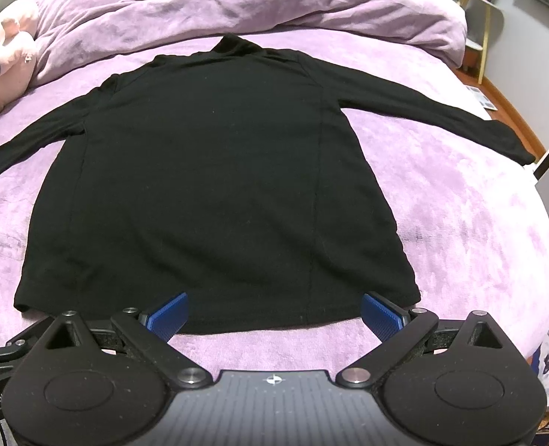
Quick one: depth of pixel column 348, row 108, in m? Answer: 0.379 meters
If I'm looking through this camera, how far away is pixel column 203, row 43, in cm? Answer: 53.6 centimeters
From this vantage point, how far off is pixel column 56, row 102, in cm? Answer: 45.2 centimeters
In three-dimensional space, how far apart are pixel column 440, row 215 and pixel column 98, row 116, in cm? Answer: 53.7 centimeters
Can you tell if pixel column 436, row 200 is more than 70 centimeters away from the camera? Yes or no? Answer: No
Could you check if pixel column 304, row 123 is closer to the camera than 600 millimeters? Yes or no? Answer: Yes
